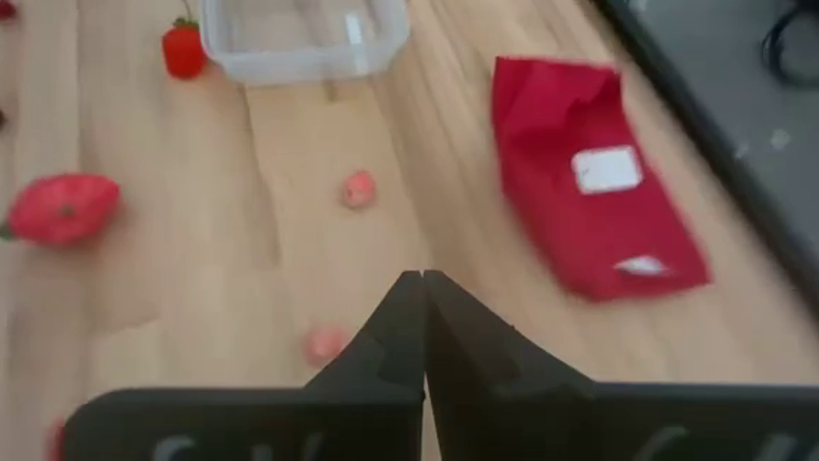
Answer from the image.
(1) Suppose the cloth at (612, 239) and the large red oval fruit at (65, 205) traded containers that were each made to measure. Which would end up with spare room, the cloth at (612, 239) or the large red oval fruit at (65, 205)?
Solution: the large red oval fruit
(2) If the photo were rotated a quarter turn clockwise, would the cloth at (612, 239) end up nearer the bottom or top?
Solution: bottom
